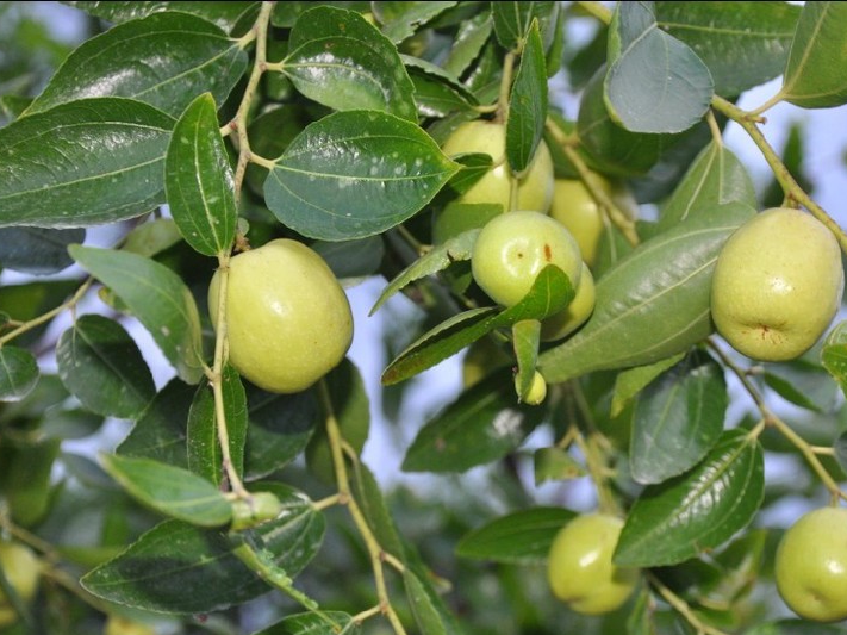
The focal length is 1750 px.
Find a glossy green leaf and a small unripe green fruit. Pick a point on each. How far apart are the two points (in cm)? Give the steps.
Glossy green leaf: at (207, 561), depth ≈ 37.0 cm
Small unripe green fruit: at (284, 316), depth ≈ 33.2 cm
Difference in the image plane ≈ 5.5 cm
Depth difference = 37.0 − 33.2 = 3.8 cm
Distance = √(difference in the image plane² + depth difference²) = √(5.5² + 3.8²) = 6.7 cm
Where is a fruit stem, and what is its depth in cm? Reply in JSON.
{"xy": [378, 577], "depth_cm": 37.9}
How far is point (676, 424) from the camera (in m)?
0.39
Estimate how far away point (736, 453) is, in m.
0.41
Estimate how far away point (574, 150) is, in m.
0.41
